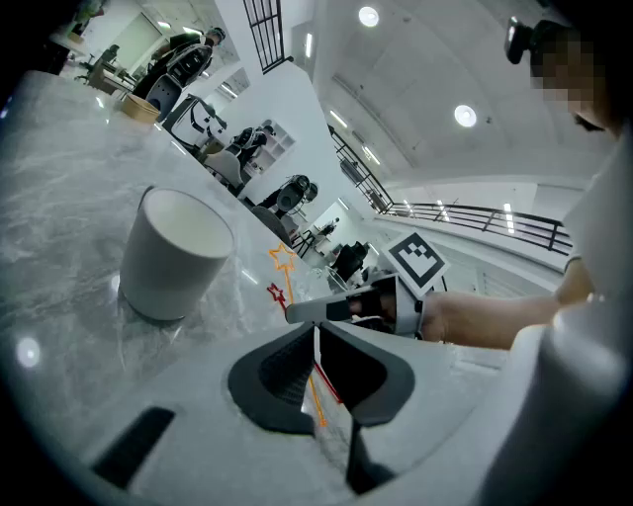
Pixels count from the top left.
Can you tell how far the red star stick at pixel x=277, y=295 is from the camera?
[A] 0.47 m
[B] 0.29 m
[C] 0.76 m
Answer:
[B] 0.29 m
Who is nearer to the camera, pixel x=351, y=250 or pixel x=185, y=310?
[A] pixel x=351, y=250
[B] pixel x=185, y=310
Answer:
[B] pixel x=185, y=310
Camera-to-pixel x=267, y=297 range?
[A] 0.12 m
[B] 0.26 m
Answer:
[B] 0.26 m
Depth estimate for pixel x=257, y=178, please.
[A] 1.51 m
[B] 3.19 m
Answer:
[B] 3.19 m
How far away does pixel x=220, y=328 sit from the point where this was shot?
[A] 0.14 m
[B] 0.22 m
[C] 0.09 m
[D] 0.35 m
Answer:
[A] 0.14 m
Please tell me the depth of pixel x=301, y=240 as seen from the camera.
[A] 3.75 m
[B] 6.73 m
[C] 2.09 m
Answer:
[A] 3.75 m
Find the distance between pixel x=352, y=248 and the camera.
[A] 0.92 m
[B] 2.26 m
[C] 0.59 m
[D] 1.44 m
Answer:
[B] 2.26 m
